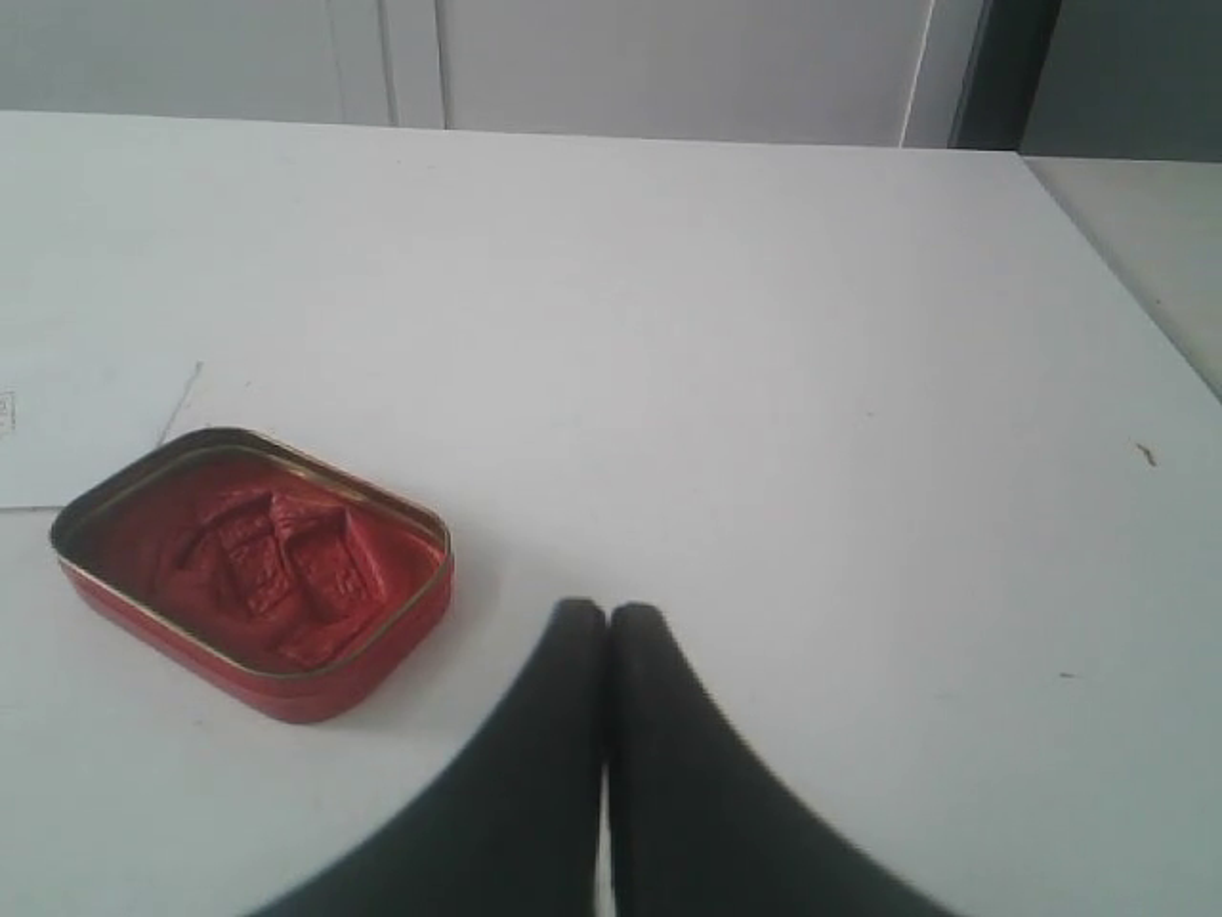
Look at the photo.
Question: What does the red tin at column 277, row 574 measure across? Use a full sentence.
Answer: The real-world width of the red tin at column 277, row 574 is close to 8.8 centimetres.

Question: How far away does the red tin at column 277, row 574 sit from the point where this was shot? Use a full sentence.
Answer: The red tin at column 277, row 574 sits 33.1 centimetres from the camera.

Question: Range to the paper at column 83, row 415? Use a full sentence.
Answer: The paper at column 83, row 415 sits 42.3 centimetres from the camera.

